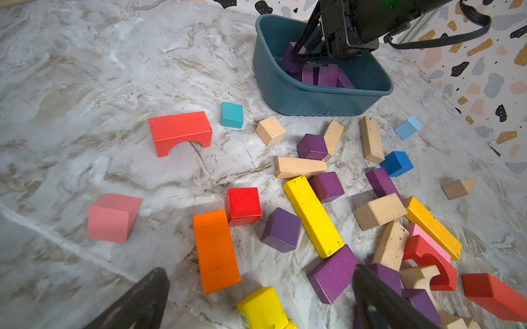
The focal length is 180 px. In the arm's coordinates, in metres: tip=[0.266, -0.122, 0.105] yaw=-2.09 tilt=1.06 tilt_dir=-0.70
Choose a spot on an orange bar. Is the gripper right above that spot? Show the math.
Orange bar: at (215, 250)
Where the gripper would land: (236, 280)
Gap right in the image ~ -0.019 m
Gap up in the image ~ 0.020 m
Image right, in the arm's axes = (cos(yaw), sin(yaw)) = (cos(-2.09), sin(-2.09)) = (-0.496, -0.868)
Image up, in the arm's axes = (-sin(yaw), cos(yaw)) = (0.868, -0.496)
Move = gap right * image right + gap up * image up = -0.019 * (-0.496, -0.868) + 0.020 * (0.868, -0.496) = (0.027, 0.007) m
Goal = tip + move = (0.266, -0.122) + (0.027, 0.007) = (0.293, -0.115) m
Distance to move = sqrt(0.027**2 + 0.007**2) = 0.028 m
Lined up (within 0.02 m)? 0.028 >= 0.02, so no
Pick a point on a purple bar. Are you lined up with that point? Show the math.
Purple bar: at (332, 274)
Where the gripper would land: (236, 280)
Gap right in the image ~ 0.102 m
Gap up in the image ~ 0.007 m
Image right, in the arm's axes = (cos(yaw), sin(yaw)) = (cos(-2.09), sin(-2.09)) = (-0.496, -0.868)
Image up, in the arm's axes = (-sin(yaw), cos(yaw)) = (0.868, -0.496)
Move = gap right * image right + gap up * image up = 0.102 * (-0.496, -0.868) + 0.007 * (0.868, -0.496) = (-0.045, -0.092) m
Goal = tip + move = (0.266, -0.122) + (-0.045, -0.092) = (0.221, -0.214) m
Distance to move = sqrt((-0.045)**2 + (-0.092)**2) = 0.102 m
Lined up (within 0.02 m)? 0.102 >= 0.02, so no
